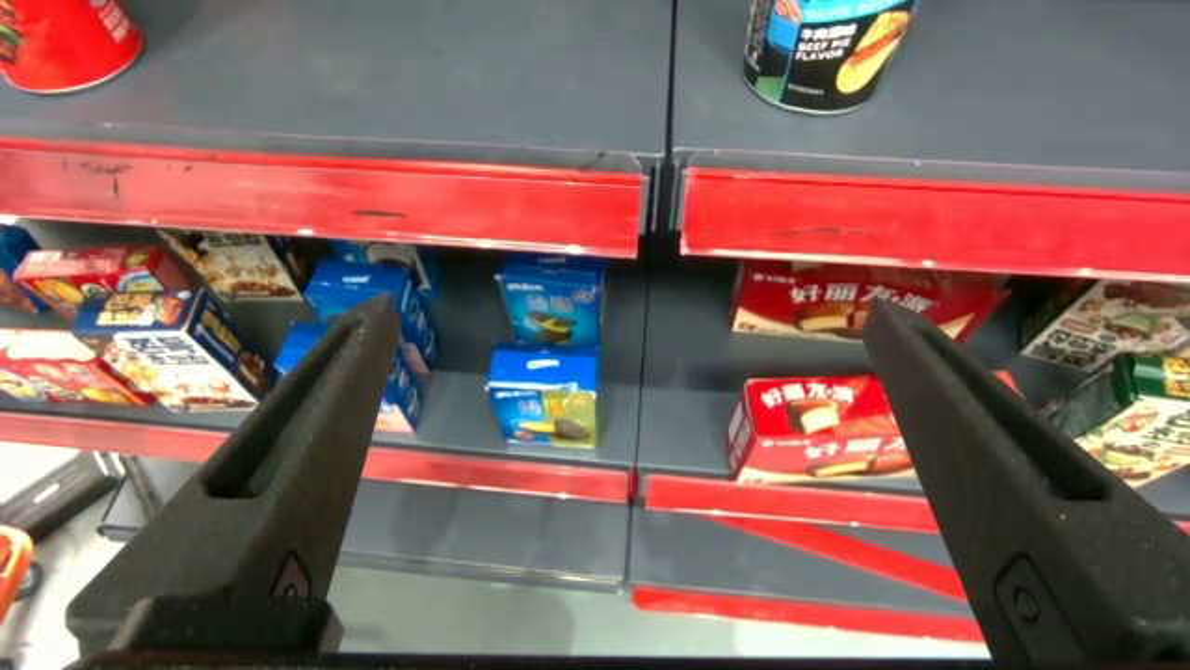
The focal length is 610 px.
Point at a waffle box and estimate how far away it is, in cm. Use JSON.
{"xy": [800, 298], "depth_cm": 67.1}
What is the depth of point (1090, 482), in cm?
7.9
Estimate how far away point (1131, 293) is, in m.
0.569
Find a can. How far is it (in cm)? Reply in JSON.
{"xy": [824, 43], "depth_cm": 25.8}
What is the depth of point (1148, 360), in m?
0.510
